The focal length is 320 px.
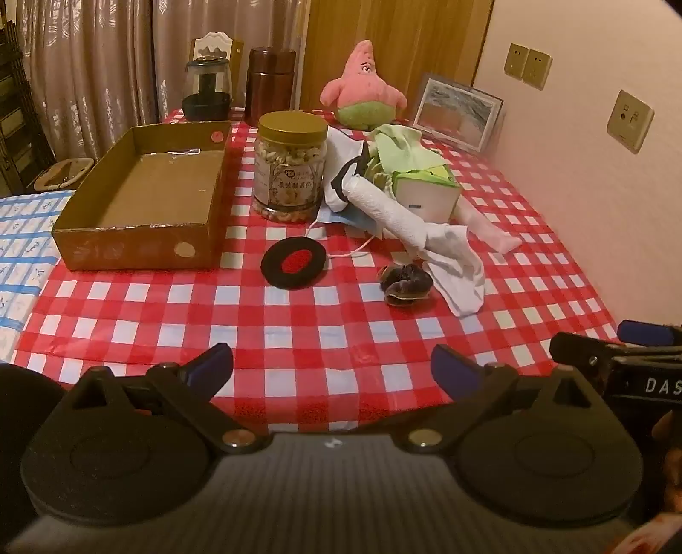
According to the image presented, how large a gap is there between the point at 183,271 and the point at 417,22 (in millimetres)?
820

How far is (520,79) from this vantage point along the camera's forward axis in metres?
0.563

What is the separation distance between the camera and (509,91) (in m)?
0.613

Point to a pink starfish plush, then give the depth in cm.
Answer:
(361, 87), 64.7 cm

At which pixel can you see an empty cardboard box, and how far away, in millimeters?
(141, 200), 423 millimeters

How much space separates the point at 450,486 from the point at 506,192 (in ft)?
2.283

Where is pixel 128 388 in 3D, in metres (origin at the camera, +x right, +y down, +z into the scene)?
(-0.062, 0.036, 0.077)

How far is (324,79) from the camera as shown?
74.1cm

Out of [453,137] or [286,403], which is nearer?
[286,403]

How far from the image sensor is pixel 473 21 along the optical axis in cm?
61.9

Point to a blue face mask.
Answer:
(345, 219)

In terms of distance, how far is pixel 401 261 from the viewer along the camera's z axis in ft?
1.312

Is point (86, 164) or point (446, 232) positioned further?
point (86, 164)

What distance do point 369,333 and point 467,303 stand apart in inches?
4.96

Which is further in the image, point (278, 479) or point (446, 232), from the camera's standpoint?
point (446, 232)

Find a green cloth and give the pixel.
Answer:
(400,144)

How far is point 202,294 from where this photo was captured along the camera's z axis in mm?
322

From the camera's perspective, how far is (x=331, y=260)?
1.277 ft

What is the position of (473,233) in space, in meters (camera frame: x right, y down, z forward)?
(0.225, -0.057, 0.471)

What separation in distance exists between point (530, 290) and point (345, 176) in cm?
30.4

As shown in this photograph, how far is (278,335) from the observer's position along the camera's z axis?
303mm

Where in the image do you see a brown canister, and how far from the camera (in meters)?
[270, 83], 0.612 meters

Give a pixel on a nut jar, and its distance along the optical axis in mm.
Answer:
(291, 166), 377 mm
